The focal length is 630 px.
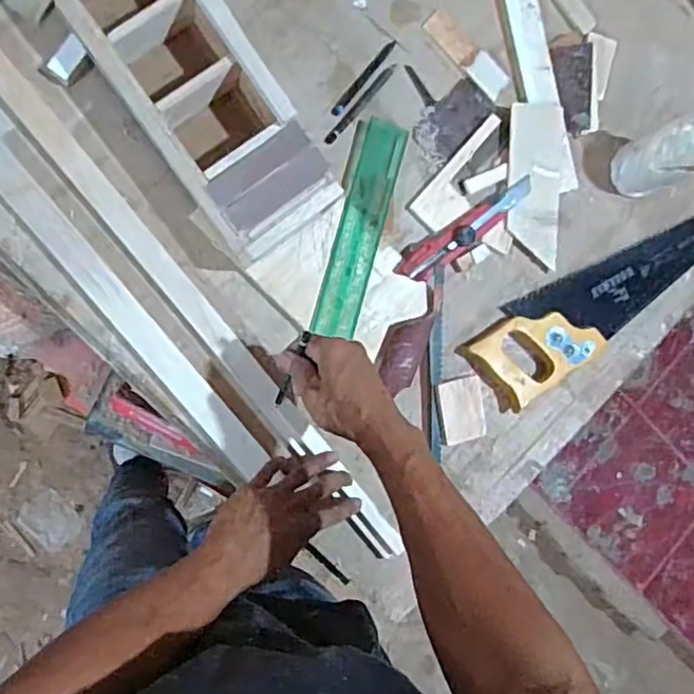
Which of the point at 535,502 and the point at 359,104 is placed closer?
the point at 359,104

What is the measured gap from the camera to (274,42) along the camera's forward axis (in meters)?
0.686

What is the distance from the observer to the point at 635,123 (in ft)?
2.562

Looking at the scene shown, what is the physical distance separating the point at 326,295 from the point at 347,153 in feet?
0.501

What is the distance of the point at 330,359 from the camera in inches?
20.99

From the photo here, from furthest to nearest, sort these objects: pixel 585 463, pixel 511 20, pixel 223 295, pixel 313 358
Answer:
1. pixel 585 463
2. pixel 511 20
3. pixel 223 295
4. pixel 313 358

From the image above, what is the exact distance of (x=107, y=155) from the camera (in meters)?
0.630

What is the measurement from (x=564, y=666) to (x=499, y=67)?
626 millimetres

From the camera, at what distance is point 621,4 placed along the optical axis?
0.789 m

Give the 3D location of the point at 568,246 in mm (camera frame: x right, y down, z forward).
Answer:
(256, -110, 757)

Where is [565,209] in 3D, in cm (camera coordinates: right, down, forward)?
(25.0, -15.2, 75.6)

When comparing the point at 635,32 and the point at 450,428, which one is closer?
the point at 450,428

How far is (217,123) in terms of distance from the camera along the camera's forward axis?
0.643 metres

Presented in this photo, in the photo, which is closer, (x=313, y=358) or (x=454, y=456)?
(x=313, y=358)

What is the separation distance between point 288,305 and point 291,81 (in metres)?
0.232

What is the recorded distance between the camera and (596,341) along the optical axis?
0.747m

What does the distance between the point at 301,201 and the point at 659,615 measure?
138.4cm

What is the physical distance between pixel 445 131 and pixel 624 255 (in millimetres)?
261

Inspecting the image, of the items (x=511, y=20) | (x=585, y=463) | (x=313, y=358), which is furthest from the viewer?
(x=585, y=463)

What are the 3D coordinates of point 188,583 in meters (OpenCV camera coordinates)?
(-0.120, 0.181, 0.452)

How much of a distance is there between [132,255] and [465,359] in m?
0.374

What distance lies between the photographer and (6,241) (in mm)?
601

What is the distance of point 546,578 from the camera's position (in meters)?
1.487
